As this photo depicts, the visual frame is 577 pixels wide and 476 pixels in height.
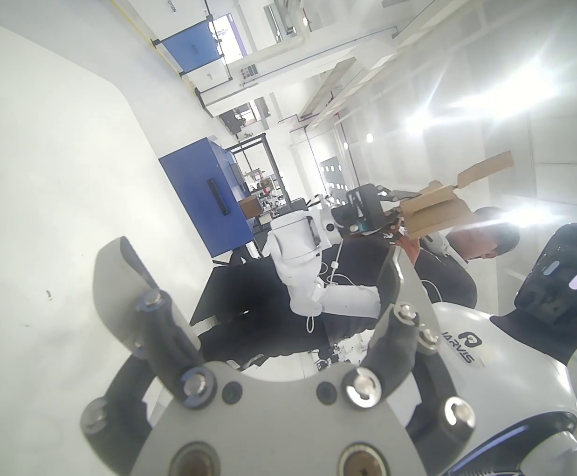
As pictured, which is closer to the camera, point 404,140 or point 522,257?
point 522,257

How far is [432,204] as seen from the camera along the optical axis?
284mm

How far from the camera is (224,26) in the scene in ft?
15.914

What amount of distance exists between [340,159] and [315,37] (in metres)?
3.709

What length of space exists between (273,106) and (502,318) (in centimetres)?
830.6

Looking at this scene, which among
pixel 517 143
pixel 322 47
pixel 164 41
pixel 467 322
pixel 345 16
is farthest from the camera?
pixel 322 47

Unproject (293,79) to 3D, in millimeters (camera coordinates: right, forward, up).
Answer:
(125, 5510, 3999)

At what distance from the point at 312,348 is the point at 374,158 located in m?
6.806

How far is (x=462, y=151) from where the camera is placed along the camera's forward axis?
402.9cm

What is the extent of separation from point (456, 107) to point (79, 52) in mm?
5208

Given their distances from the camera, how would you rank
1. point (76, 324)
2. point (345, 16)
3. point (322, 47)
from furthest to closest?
point (322, 47) → point (345, 16) → point (76, 324)

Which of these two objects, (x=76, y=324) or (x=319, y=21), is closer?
(x=76, y=324)

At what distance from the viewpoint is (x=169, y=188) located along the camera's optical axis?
65.6 cm

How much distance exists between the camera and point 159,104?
115.05 inches

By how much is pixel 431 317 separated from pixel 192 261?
2.051ft

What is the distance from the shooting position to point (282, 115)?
7579mm

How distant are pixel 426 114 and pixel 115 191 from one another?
5.678 metres

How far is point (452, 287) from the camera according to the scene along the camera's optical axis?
2.674 ft

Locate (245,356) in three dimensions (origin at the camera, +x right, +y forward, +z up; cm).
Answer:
(-18.2, 92.5, -50.1)

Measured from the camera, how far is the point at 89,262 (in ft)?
0.981

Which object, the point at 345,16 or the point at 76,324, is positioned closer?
the point at 76,324

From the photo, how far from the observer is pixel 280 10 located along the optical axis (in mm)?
4868

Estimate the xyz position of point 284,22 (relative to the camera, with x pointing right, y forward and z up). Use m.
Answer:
(-0.090, 4.996, 5.089)
